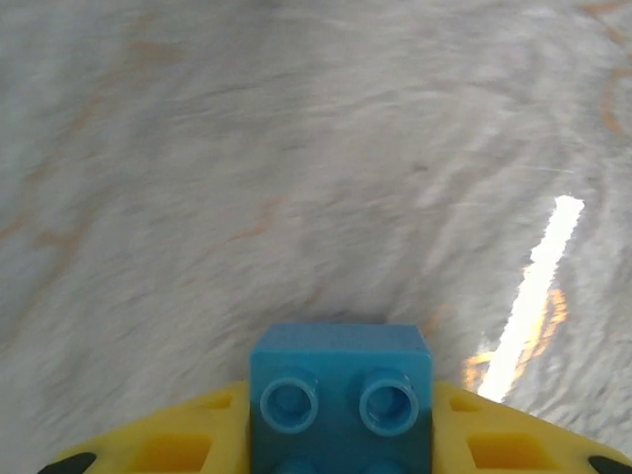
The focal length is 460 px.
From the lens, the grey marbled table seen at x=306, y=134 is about 0.108 metres away.
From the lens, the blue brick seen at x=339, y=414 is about 0.074 metres away.
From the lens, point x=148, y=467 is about 0.064 metres away.
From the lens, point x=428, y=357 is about 0.074 metres away.
